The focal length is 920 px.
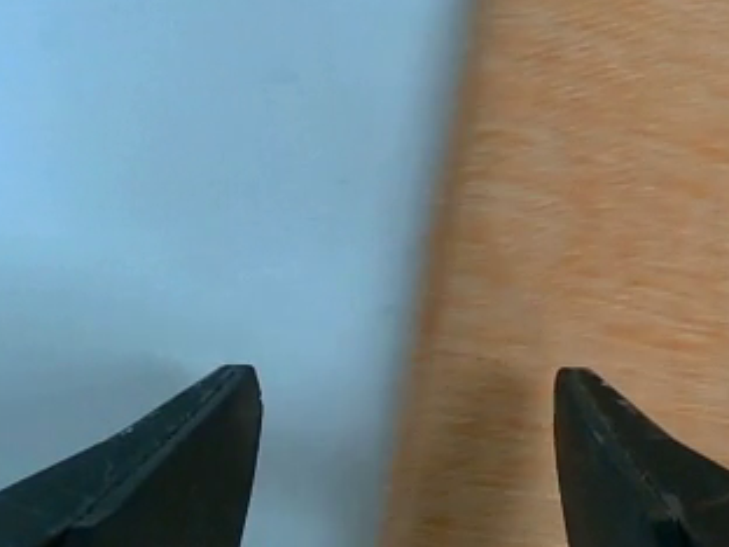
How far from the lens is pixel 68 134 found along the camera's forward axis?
0.626ft

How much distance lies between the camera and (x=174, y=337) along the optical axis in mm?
187

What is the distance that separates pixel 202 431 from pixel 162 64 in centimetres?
10.1

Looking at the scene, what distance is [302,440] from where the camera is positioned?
185 millimetres

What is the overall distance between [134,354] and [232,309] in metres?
0.021

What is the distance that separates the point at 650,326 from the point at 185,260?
0.094 metres

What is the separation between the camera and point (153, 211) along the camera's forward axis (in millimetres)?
189

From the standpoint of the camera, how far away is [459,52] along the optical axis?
0.190 metres

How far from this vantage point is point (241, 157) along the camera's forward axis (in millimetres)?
190

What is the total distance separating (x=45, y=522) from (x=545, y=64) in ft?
0.432

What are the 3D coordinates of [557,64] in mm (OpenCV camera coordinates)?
(39, -42, 180)

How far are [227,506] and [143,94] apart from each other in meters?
0.096

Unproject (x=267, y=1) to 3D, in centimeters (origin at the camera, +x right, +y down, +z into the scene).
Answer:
(-2.0, -5.6, 19.2)

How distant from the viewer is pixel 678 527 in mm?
80

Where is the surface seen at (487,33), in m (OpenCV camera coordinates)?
(0.024, -0.047, 0.179)

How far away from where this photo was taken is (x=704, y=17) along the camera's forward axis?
0.183 meters

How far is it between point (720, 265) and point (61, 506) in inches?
5.40

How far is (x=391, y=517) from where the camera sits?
0.172 meters
